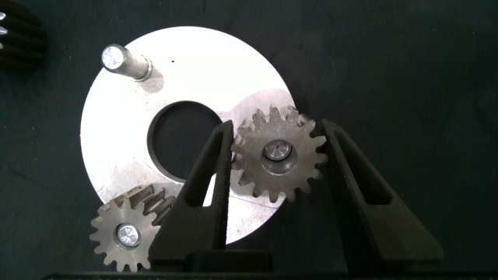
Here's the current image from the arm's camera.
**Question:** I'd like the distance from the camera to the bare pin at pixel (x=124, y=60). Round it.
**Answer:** 13 cm.

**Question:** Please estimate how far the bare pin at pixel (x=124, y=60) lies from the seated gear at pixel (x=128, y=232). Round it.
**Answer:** 9 cm.

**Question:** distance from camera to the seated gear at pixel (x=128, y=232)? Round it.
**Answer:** 14 cm.

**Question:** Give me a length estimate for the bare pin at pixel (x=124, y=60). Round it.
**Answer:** 3 cm.

